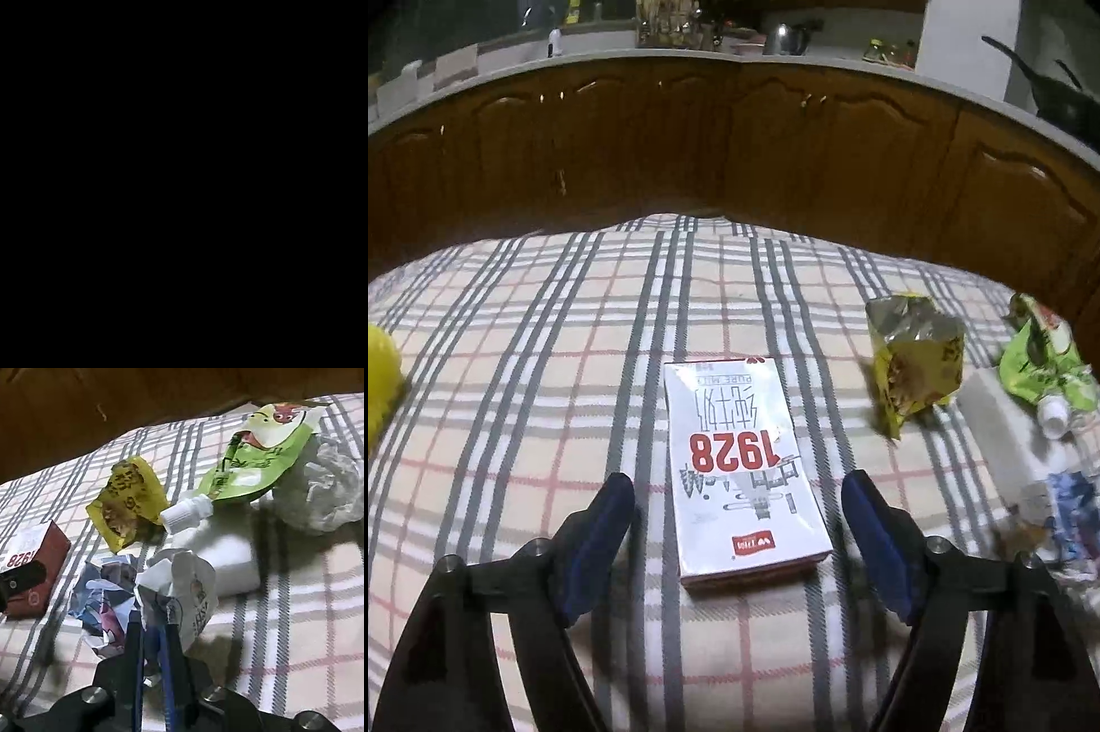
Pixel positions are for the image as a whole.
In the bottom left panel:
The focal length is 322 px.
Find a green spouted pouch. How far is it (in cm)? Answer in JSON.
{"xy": [261, 458], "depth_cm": 17.3}
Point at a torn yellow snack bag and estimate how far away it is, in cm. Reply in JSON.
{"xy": [128, 499], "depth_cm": 24.4}
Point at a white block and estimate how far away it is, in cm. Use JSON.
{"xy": [225, 556], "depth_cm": 17.2}
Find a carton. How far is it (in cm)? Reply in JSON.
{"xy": [52, 557], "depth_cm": 27.5}
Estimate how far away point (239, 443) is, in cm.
19.1
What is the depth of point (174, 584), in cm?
12.7
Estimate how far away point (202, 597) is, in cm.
14.1
